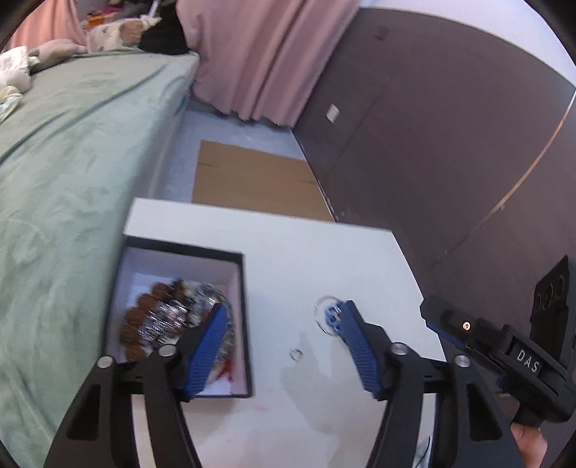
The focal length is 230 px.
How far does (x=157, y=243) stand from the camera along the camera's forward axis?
0.545ft

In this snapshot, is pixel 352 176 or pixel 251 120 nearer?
pixel 352 176

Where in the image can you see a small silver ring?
[296, 355]

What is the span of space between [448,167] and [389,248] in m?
0.48

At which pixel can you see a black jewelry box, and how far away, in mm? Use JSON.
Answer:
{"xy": [242, 311], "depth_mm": 161}

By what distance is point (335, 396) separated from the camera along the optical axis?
19.1 centimetres

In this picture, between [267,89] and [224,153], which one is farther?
[267,89]

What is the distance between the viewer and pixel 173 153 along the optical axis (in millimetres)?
1017

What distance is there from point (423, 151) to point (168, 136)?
90.4 cm

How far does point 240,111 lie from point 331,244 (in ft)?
4.68

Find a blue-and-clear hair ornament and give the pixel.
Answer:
(331, 315)

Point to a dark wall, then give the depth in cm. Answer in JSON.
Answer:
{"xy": [453, 139], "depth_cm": 58.2}

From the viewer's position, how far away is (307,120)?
1.48 metres

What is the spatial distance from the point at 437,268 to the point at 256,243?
0.64m

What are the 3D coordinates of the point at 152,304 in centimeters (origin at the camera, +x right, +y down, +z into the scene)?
(-11.6, 5.9, 16.5)

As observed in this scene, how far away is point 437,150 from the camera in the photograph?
643mm

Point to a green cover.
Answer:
(61,169)

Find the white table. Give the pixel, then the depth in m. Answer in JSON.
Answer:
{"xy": [303, 259], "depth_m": 0.297}

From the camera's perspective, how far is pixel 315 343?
22.6cm

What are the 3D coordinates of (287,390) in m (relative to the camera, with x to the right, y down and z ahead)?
(0.000, 0.148, 0.181)

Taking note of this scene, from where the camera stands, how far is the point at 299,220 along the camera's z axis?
341mm

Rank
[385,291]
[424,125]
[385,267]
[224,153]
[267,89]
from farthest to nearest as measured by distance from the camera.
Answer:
[267,89]
[224,153]
[424,125]
[385,267]
[385,291]

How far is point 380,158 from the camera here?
2.943 feet
